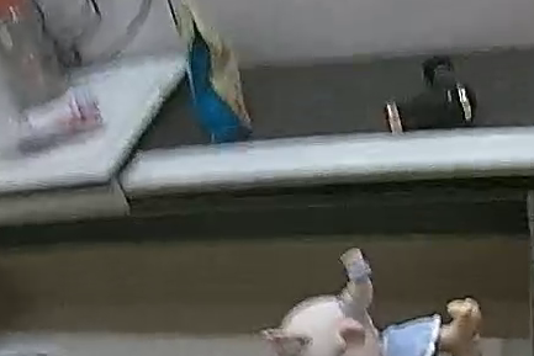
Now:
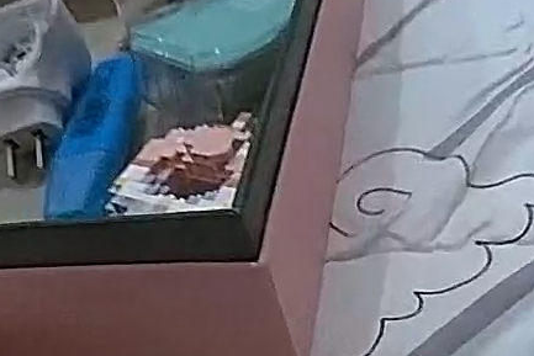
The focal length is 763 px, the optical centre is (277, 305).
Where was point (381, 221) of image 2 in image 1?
out of view
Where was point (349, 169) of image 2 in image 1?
out of view
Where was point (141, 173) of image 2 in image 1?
out of view
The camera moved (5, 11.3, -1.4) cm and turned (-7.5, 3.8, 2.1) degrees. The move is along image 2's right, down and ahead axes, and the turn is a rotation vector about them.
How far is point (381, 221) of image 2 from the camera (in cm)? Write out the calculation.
Match in image 1: out of view, so can't triangulate
Depth ~ 22.5 cm
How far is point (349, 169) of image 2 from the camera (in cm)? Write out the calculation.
Match in image 1: out of view, so can't triangulate
Depth ~ 24.4 cm
